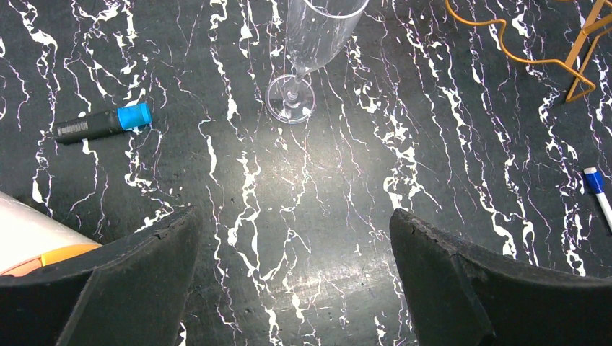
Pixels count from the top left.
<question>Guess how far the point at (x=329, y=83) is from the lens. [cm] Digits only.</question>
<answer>43.0</answer>
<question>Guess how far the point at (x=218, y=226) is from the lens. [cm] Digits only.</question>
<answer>38.0</answer>
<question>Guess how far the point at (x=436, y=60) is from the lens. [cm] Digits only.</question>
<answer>46.5</answer>
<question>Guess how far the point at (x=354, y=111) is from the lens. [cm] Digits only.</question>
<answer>43.1</answer>
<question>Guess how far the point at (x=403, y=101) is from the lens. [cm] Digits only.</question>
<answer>44.6</answer>
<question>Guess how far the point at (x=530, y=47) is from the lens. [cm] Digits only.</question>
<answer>49.9</answer>
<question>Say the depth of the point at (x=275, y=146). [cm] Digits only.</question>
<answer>40.5</answer>
